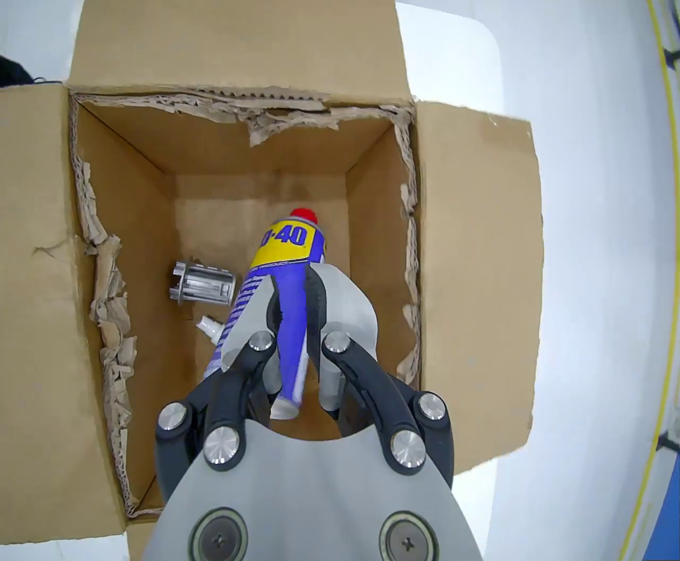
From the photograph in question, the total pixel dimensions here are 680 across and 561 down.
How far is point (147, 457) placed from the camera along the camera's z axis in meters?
0.204

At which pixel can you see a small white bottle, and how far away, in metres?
(210, 328), 0.300 metres

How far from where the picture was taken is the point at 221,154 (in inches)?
9.85

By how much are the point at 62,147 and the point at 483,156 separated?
29.0cm

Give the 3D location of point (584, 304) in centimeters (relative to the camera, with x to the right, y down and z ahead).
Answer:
(147.7, 13.1, 128.9)

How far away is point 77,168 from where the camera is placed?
15.7cm

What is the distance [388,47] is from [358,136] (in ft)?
0.217

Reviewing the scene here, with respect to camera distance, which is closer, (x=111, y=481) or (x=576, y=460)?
(x=111, y=481)

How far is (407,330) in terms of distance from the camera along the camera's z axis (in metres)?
0.214

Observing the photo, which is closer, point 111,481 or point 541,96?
point 111,481

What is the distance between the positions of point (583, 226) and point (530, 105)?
2.250 ft

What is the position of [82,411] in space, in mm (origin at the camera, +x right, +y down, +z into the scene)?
(-152, 85, 164)

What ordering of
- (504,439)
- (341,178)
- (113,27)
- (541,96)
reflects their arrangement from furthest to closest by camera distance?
(541,96) > (341,178) > (504,439) > (113,27)

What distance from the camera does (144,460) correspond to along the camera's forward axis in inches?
7.85

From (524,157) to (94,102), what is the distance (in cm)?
32.3

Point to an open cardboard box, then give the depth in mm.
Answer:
[239,47], 163 mm

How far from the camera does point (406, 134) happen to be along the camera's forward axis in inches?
7.49

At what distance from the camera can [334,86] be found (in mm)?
174

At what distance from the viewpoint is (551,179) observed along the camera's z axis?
1.177 meters
